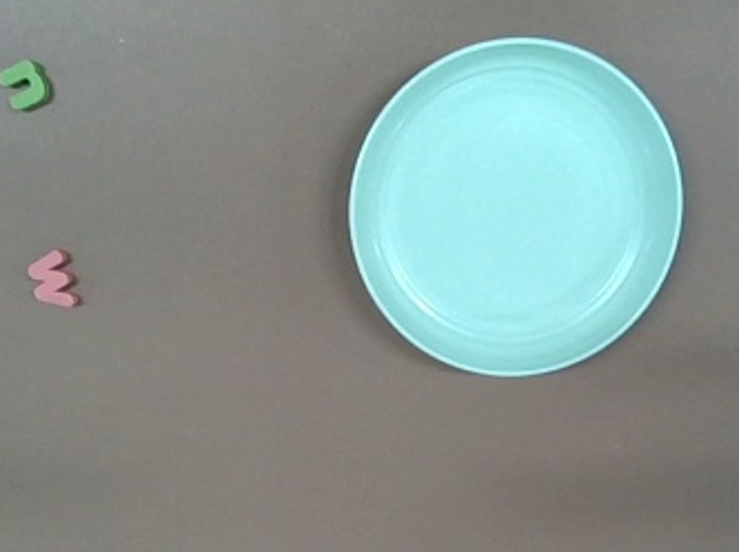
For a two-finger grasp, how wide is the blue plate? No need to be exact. 196 mm
